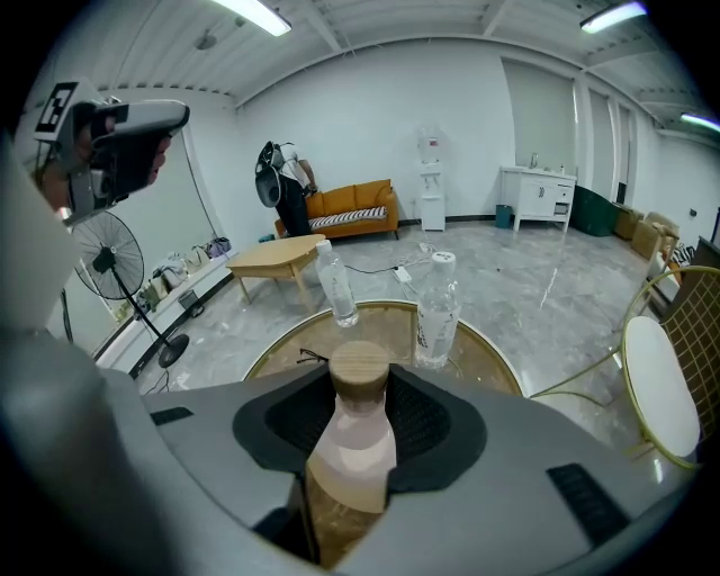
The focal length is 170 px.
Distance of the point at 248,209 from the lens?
2.50 m
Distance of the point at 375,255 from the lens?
1.86 m
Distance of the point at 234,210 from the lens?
2.26 m
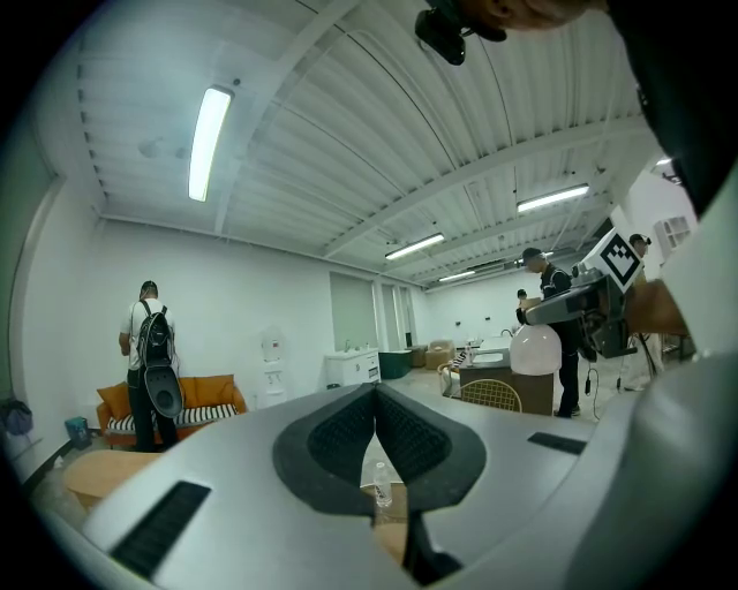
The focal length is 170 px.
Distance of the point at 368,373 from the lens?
3.29 m
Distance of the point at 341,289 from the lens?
3.92 m
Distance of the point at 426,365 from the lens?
4.48 m
